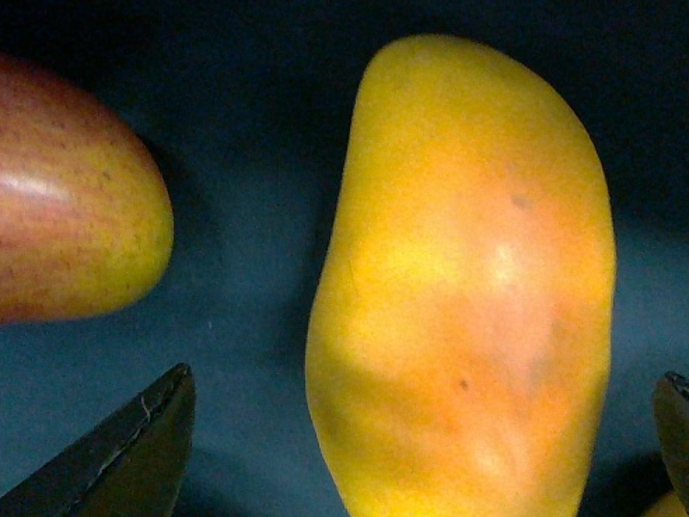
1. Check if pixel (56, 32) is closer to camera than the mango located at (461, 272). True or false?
false
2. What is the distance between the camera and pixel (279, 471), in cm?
That's 15.1 cm.
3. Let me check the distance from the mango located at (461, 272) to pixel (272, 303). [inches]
Approximately 2.8 in.
